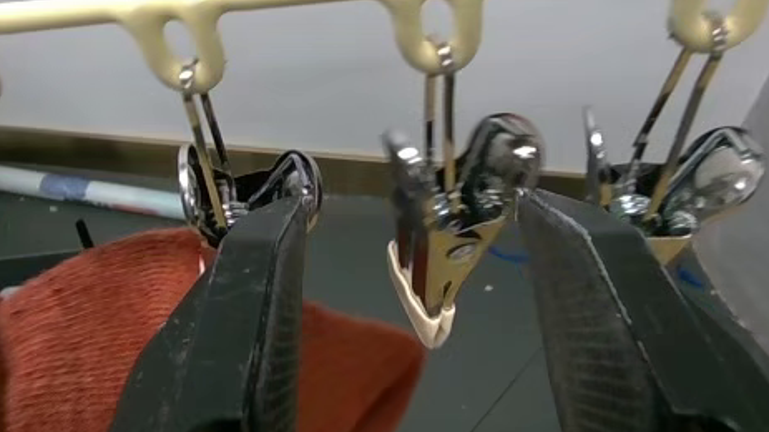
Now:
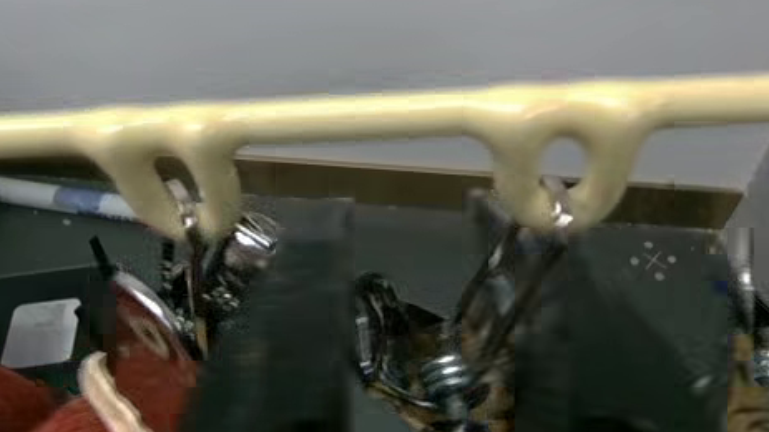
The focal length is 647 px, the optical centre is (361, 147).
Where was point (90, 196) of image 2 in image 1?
[77, 183]
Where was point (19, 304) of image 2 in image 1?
[4, 287]
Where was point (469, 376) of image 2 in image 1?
moved
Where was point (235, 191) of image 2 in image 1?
moved
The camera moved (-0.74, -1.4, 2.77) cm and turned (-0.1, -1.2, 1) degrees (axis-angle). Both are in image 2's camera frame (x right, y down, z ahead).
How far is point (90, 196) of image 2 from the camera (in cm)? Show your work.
Match in image 1: (77, 183)
Lens distortion: small
Without the rotation = (77, 183) rotated by (0.1, 1.2, -1) degrees = (94, 186)
Shift in y = 186 - 196 = -10 px
Pixels from centre = 186 - 147 = 39 px
Depth = (focal length * move down - pixels from centre * move ahead) / shift = (647 * (-1.4) - 39 * 2.77) / (-10) = (-905.8 - 108.03) / (-10) = -1013.83 / (-10) = 101.4 cm
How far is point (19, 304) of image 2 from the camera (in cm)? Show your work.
Match in image 1: (4, 287)
Lens distortion: small
Without the rotation = (4, 287) rotated by (0.1, 1.2, -1) degrees = (24, 290)
Shift in y = 290 - 304 = -14 px
Pixels from centre = 290 - 147 = 143 px
Depth = (focal length * move down - pixels from centre * move ahead) / shift = (647 * (-1.4) - 143 * 2.77) / (-14) = (-905.8 - 396.11) / (-14) = -1301.91 / (-14) = 93.0 cm
